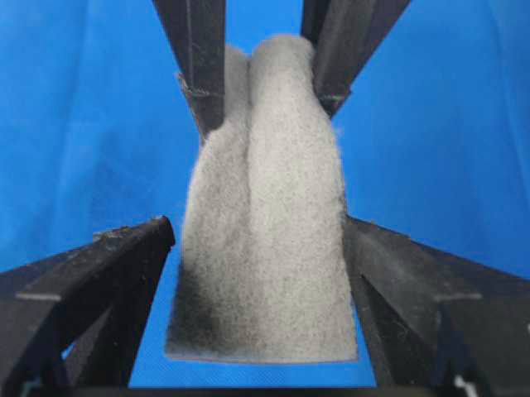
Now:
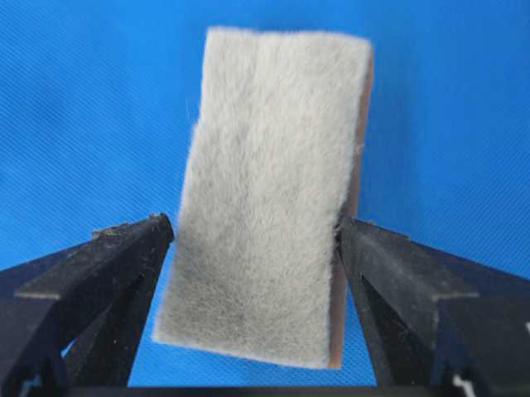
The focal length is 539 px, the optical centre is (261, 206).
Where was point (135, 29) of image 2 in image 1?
hidden
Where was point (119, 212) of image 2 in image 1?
hidden
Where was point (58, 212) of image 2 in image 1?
[169, 288]
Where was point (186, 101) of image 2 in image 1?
hidden
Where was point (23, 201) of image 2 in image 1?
hidden
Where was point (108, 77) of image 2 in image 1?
hidden
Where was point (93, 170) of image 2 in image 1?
hidden
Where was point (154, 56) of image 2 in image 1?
hidden
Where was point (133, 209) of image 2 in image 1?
hidden
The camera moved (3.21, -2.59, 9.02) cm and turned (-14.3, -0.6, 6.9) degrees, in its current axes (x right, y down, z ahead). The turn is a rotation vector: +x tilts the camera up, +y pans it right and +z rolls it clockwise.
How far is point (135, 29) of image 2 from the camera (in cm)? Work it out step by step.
Same point in image 1: hidden, so can't triangulate
Depth ~ 22.0 cm
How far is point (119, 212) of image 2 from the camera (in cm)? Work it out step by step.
Same point in image 1: hidden, so can't triangulate
Depth ~ 20.7 cm
